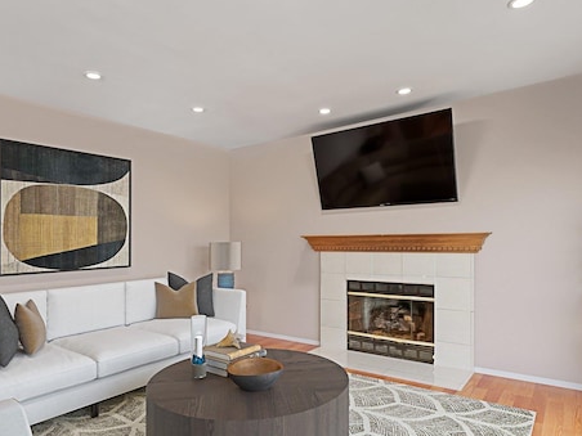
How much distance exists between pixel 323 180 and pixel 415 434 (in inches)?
112

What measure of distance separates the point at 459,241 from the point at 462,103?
130cm

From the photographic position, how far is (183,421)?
6.58 ft

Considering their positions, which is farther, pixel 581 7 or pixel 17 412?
pixel 581 7

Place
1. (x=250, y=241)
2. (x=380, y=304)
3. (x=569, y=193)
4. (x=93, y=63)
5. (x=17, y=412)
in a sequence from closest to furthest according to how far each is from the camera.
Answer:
(x=17, y=412), (x=93, y=63), (x=569, y=193), (x=380, y=304), (x=250, y=241)

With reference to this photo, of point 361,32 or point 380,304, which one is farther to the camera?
point 380,304

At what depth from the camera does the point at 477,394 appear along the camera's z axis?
347 cm

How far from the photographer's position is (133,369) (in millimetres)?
3205

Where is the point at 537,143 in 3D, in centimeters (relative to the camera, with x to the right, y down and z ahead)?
(210, -64, 380)

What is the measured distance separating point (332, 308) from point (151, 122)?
9.43ft

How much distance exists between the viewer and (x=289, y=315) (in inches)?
208

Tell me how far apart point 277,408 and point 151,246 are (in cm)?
307

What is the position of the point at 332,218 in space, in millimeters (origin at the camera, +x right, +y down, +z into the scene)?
(479, 3, 5002)

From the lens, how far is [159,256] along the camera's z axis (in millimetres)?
4822

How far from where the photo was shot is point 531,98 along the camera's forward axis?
3812 mm

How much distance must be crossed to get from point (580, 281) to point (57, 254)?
4.50 m

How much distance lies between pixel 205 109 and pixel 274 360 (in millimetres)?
2553

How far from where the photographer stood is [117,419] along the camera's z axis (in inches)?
112

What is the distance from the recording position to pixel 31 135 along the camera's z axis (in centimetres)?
370

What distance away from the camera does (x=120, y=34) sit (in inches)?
102

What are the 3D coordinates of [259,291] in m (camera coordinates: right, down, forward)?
(-0.42, 0.96, 5.55)

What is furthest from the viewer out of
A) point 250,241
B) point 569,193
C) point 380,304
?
point 250,241

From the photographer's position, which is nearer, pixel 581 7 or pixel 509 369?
pixel 581 7
